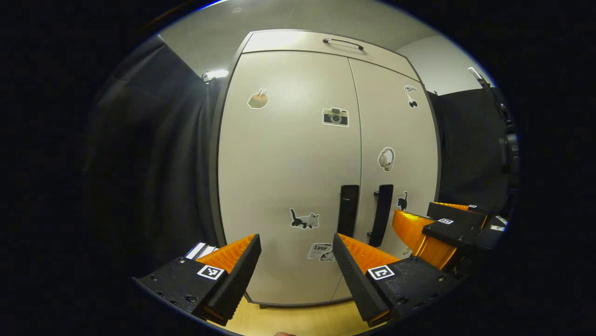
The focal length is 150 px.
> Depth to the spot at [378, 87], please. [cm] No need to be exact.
It's 25 cm away.
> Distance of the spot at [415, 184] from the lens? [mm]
The camera is 251 mm from the spot at [415, 184].
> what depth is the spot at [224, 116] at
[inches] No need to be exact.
Around 9 in.
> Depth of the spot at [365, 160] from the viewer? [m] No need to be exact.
Maybe 0.25 m.
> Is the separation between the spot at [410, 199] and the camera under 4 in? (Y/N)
N
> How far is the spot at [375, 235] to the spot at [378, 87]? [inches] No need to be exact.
Straight line: 14 in.
